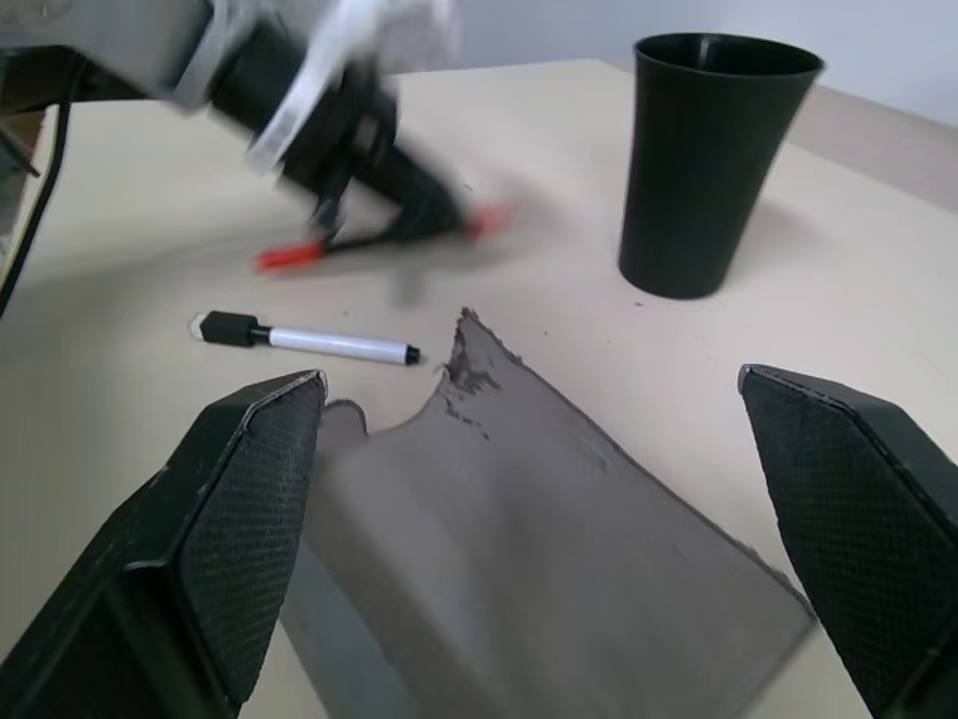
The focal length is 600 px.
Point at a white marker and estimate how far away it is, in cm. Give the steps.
Location: (220, 328)
Endpoints: (190, 324), (419, 353)
Size in the image = √((419 − 190)² + (353 − 324)²) = 231 px
Real size ≈ 11.3 cm
Depth = focal length × real size ÷ size in the image = 600 × 11.3 ÷ 231 = 29.4 cm
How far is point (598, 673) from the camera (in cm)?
16.8
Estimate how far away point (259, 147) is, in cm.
24.0
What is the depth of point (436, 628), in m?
0.175
